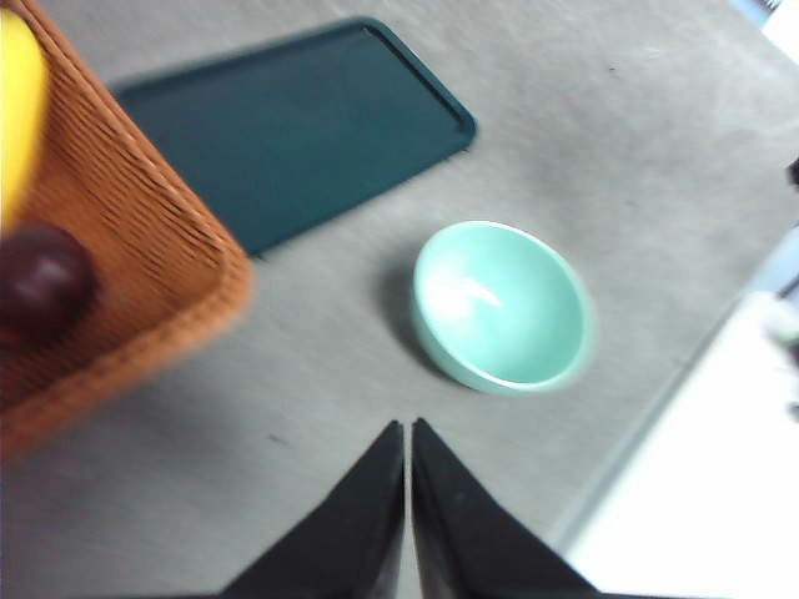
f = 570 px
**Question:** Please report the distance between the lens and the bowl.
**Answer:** Roughly 43 centimeters from the viewpoint.

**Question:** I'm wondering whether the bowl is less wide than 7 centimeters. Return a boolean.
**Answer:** false

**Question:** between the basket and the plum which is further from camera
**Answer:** The basket is farther.

